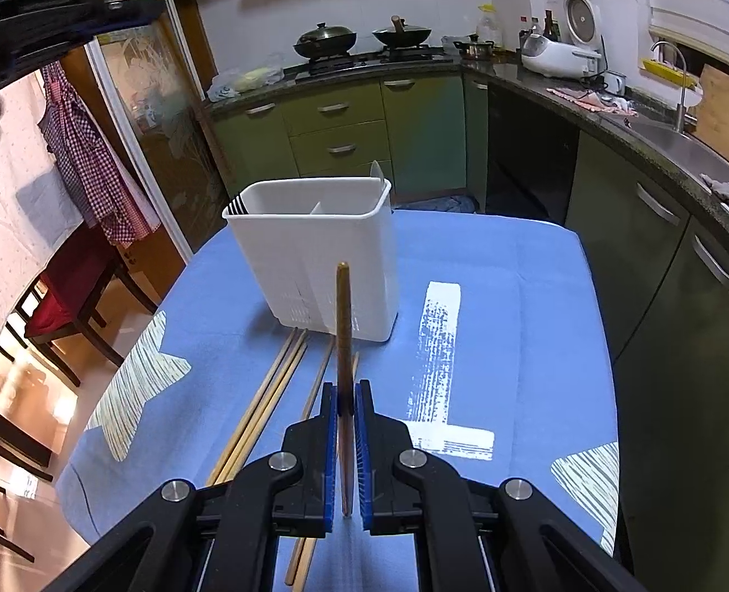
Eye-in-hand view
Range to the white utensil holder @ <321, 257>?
11.0 inches
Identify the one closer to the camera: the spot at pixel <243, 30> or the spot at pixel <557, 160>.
the spot at pixel <557, 160>
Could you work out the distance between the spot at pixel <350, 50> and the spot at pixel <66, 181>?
64.0 inches
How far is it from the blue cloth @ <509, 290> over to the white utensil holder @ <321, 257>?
9.1 inches
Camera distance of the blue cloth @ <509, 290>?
14.9 inches
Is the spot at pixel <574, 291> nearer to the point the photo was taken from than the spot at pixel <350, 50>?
yes
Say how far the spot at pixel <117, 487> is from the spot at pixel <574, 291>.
22.7 inches
